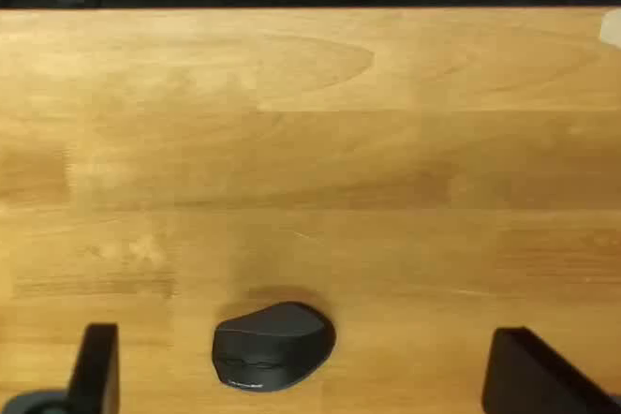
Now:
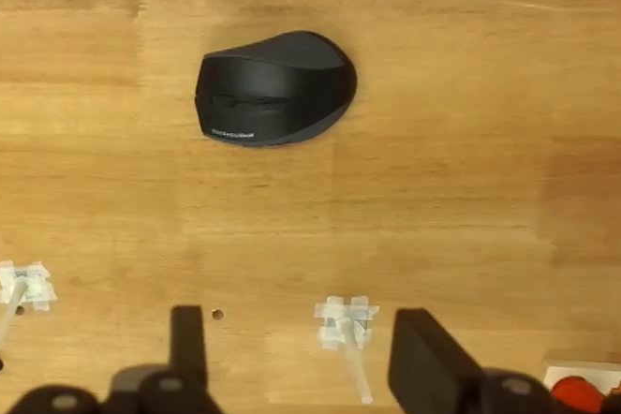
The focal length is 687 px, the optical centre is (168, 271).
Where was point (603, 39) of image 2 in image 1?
[519, 314]
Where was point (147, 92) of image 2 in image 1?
[176, 350]
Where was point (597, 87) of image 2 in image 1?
hidden
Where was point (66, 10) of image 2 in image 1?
[114, 294]
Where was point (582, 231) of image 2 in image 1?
out of view
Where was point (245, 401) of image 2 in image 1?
out of view
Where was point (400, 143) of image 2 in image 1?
[373, 384]
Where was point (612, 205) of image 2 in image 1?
out of view
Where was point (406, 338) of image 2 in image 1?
on the gripper
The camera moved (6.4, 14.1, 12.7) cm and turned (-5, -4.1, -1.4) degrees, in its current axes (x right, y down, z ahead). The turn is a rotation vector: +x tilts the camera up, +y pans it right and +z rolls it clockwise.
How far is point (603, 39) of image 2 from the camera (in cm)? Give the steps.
Same point in image 1: (519, 314)
Lens distortion: small
Without the rotation = (519, 314) rotated by (5, 4.1, 1.4) degrees = (582, 264)
Shift in y = 264 - 39 = 225 px
Pixels from centre = 264 - 271 = -7 px
Depth = (focal length * move down - pixels from centre * move ahead) / shift = (687 * 14.1 - (-7) * 12.7) / 225 = (9686.7 - (-88.9)) / 225 = 9775.6 / 225 = 43.4 cm
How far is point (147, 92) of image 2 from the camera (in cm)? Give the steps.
Same point in image 1: (176, 350)
Lens distortion: small
Without the rotation = (176, 350) rotated by (5, 4.1, 1.4) degrees = (224, 291)
Shift in y = 291 - 92 = 199 px
Pixels from centre = 291 - 271 = 20 px
Depth = (focal length * move down - pixels from centre * move ahead) / shift = (687 * 14.1 - 20 * 12.7) / 199 = (9686.7 - 254) / 199 = 9432.7 / 199 = 47.4 cm
